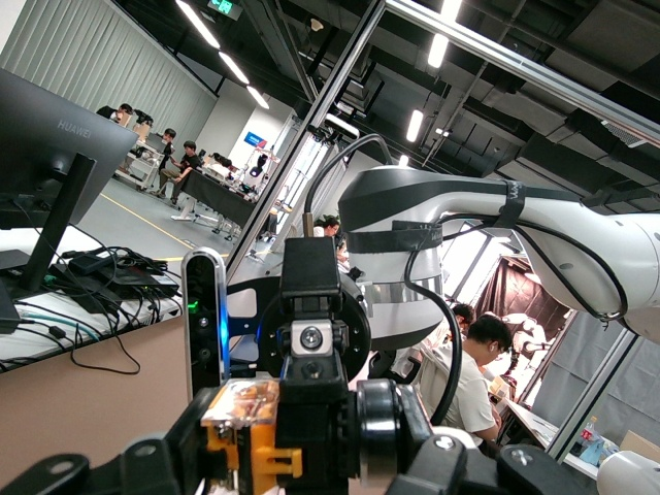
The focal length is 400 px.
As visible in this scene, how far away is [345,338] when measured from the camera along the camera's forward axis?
0.186 m

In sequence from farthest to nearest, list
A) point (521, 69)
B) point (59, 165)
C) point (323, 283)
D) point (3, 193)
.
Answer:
point (521, 69)
point (59, 165)
point (3, 193)
point (323, 283)

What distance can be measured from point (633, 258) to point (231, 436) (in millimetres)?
409

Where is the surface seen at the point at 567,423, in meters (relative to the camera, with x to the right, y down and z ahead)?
(0.747, 0.546, 1.262)

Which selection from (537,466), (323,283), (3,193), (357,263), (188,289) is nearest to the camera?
(537,466)

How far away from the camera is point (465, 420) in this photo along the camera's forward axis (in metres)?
1.984

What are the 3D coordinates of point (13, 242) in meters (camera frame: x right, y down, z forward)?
(-0.804, -0.023, 0.997)

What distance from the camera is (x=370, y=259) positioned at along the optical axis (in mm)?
369

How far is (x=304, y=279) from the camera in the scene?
0.557ft

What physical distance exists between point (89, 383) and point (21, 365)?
10.8cm

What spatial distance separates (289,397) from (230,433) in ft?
0.067

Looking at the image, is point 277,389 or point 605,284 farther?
point 605,284

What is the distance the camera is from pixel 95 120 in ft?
2.912

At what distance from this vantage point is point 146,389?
0.784 meters

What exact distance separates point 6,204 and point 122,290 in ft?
1.060

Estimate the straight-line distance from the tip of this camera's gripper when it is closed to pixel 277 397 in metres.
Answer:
0.036

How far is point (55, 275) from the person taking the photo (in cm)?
94.3

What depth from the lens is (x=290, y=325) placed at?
0.518 ft

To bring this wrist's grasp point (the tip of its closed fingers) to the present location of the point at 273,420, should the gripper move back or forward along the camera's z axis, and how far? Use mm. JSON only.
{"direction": "back", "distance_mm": 41}

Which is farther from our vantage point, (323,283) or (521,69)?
(521,69)

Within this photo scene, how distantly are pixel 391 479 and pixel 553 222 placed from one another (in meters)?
0.341

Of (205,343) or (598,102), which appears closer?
(205,343)

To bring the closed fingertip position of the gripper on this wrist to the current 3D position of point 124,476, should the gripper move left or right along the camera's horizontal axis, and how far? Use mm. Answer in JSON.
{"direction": "left", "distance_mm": 42}

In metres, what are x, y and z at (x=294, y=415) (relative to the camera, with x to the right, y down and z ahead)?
(-0.012, 0.051, 0.124)

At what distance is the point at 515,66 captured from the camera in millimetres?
1111

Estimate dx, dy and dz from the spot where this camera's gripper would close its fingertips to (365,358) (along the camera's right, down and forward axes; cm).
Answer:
(2.7, -0.8, 4.1)

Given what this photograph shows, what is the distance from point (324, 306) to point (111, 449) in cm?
62.0
